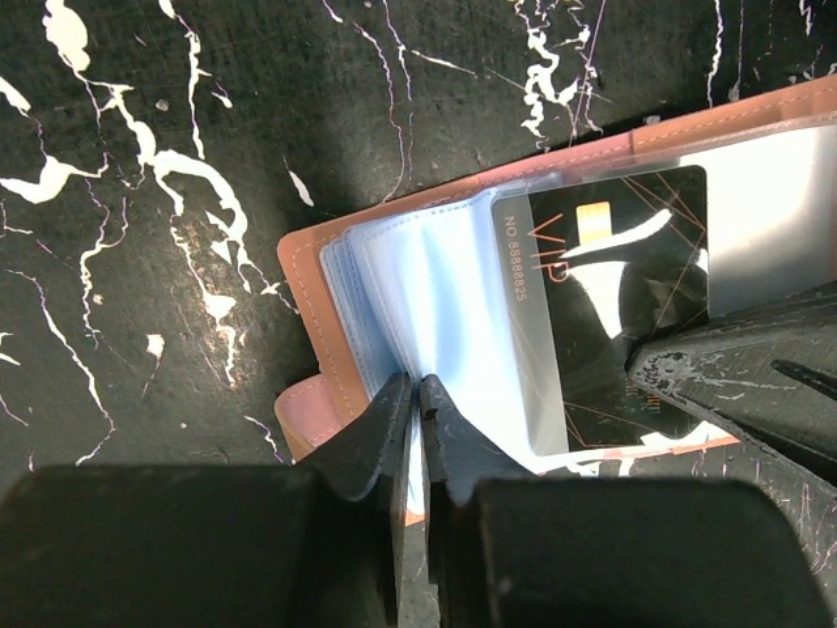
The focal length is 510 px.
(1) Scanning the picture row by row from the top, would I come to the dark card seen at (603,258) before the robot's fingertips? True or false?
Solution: True.
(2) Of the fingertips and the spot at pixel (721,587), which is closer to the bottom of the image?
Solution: The spot at pixel (721,587).
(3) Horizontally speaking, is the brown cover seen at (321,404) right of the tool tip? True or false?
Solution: False.
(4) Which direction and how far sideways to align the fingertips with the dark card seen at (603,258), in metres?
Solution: Right 0.051 m.
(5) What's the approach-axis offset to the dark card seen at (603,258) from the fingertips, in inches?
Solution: 0.8 in.
